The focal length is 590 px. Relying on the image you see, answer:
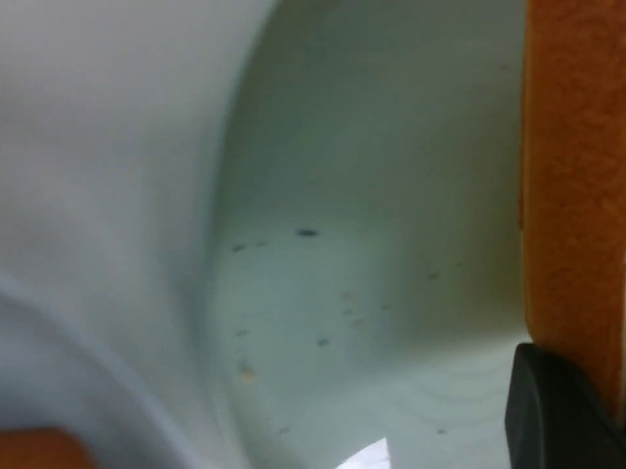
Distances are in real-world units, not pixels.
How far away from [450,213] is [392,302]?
0.081ft

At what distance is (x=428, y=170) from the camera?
0.131 meters

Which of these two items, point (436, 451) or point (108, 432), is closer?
point (108, 432)

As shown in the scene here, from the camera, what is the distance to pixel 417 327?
14.3 cm

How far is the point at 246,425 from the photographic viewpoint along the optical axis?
124 millimetres

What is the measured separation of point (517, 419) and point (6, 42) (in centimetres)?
11.2

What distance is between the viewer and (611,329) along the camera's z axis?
87mm

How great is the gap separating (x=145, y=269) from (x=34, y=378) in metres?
0.027

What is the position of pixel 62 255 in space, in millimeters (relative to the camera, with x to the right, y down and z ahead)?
(-44, 4, 107)

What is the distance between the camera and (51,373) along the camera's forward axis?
0.329 feet

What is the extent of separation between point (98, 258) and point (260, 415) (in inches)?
1.83

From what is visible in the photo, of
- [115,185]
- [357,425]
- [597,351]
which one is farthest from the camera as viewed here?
[357,425]

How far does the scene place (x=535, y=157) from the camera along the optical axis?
8.7 centimetres

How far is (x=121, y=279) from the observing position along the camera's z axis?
11.3 cm

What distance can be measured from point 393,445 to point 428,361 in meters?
0.023

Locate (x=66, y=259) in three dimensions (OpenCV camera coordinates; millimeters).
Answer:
(-43, 4, 107)

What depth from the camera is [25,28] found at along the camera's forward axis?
0.340 feet

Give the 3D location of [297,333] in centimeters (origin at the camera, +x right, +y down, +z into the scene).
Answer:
(-0.3, 2.2, 12.8)

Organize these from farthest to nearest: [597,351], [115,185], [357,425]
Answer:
[357,425]
[115,185]
[597,351]

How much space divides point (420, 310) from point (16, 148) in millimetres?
90

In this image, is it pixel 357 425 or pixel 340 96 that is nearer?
pixel 340 96

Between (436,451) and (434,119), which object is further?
(436,451)

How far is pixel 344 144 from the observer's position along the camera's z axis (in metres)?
0.121
